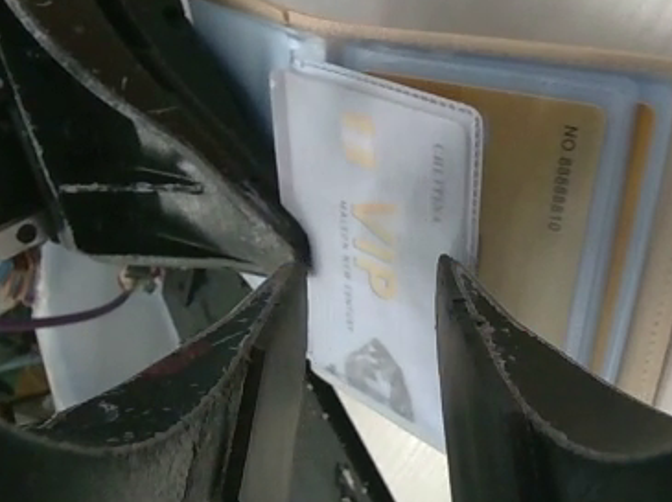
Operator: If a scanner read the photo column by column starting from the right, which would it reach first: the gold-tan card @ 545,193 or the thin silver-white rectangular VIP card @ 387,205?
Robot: the gold-tan card
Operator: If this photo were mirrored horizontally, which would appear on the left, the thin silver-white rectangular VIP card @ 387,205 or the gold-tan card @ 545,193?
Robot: the gold-tan card
